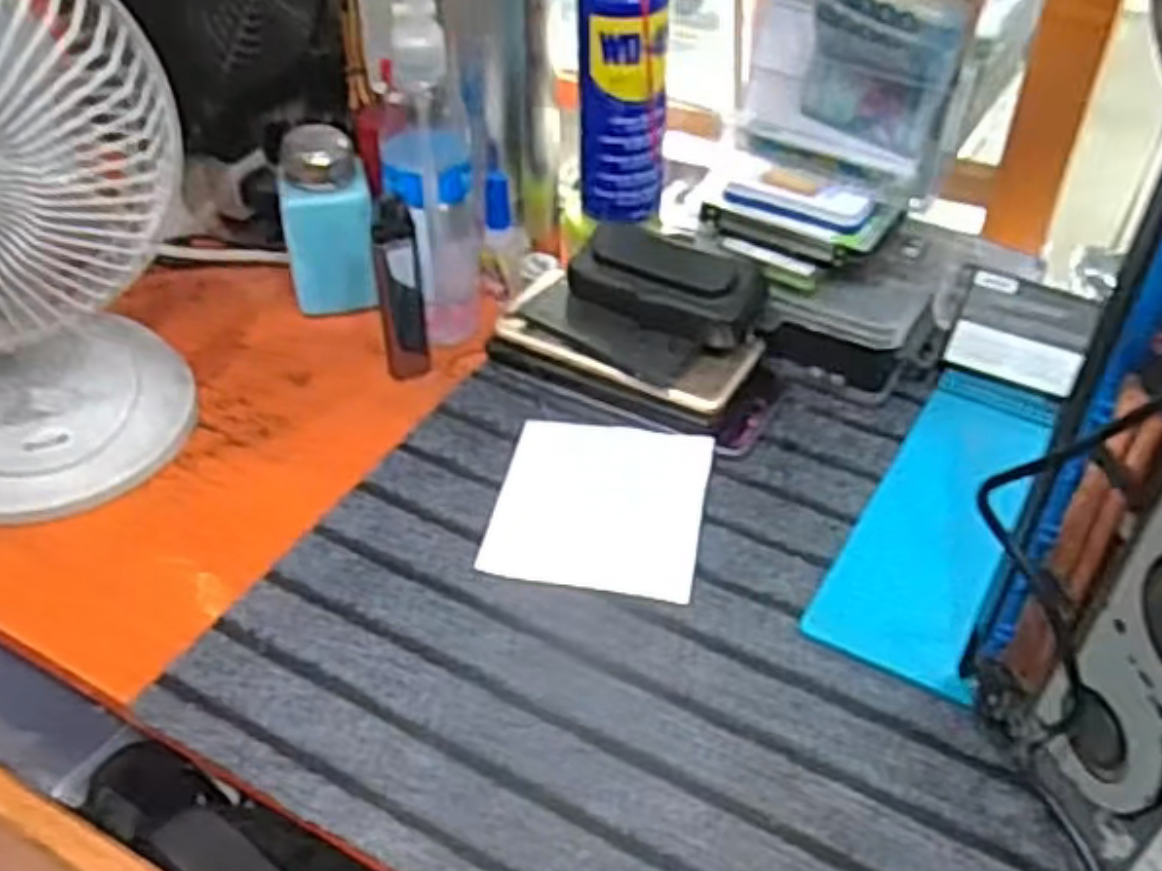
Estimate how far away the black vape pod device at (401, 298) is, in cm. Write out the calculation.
Edges: (388, 194), (411, 378)
Real span ≈ 10.0 cm
Span in pixels = √((411 − 388)² + (378 − 194)²) = 185 px
Focal length ≈ 1140 px
Depth = focal length × real span / span in pixels = 1140 × 10.0 / 185 = 61.6 cm
